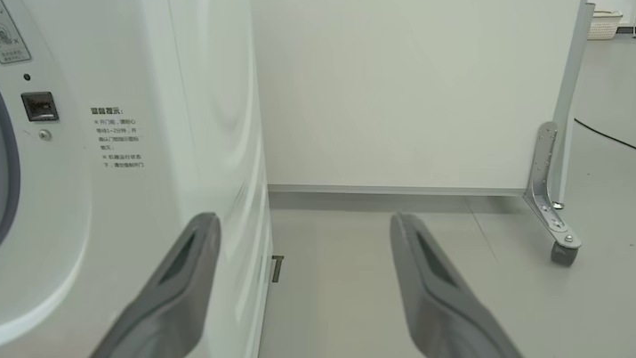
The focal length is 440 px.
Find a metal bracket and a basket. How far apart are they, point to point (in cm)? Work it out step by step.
Metal bracket: pixel (567, 239), depth ≈ 84.7 cm
Basket: pixel (606, 19), depth ≈ 257.4 cm
Offset across the image ≈ 178.3 cm
Depth offset = 257.4 - 84.7 = 172.7 cm
Total distance = √(offset across the image² + depth offset²) = √(178.3² + 172.7²) = 248.2 cm
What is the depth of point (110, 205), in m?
0.334
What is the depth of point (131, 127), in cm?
30.2
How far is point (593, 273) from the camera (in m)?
0.840
